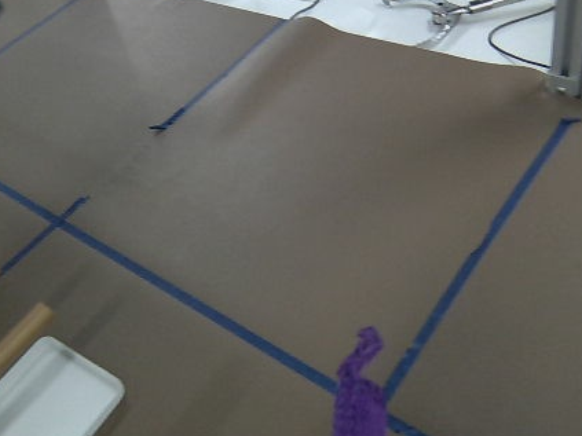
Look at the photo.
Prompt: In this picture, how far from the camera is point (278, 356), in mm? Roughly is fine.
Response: 506

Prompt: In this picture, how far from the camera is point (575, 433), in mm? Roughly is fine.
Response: 414

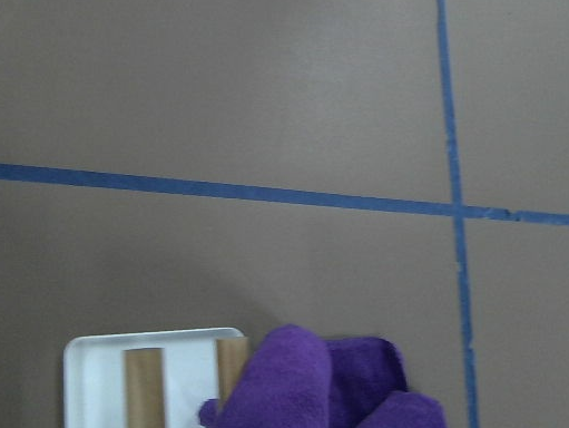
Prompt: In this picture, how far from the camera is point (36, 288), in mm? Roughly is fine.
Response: 295

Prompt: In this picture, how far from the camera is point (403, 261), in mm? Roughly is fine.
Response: 331

